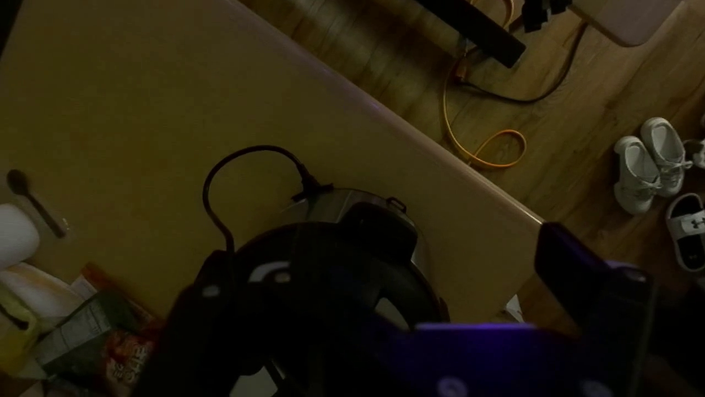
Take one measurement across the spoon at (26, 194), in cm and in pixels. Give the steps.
Actual size: about 13.2 cm
Endpoints: (10, 170), (55, 236)
Size in pixels = sqrt((55 - 10)^2 + (236 - 170)^2) = 80 px
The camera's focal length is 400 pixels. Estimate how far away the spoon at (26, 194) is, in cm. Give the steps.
Distance from the camera = focal length * actual size / size in pixels = 400 * 13.2 / 80 = 66.0 cm
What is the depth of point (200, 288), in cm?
10.7
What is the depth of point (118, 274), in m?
0.72
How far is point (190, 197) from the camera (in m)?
0.67
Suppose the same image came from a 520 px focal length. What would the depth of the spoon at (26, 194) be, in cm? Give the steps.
Distance from the camera = focal length * actual size / size in pixels = 520 * 13.2 / 80 = 85.8 cm
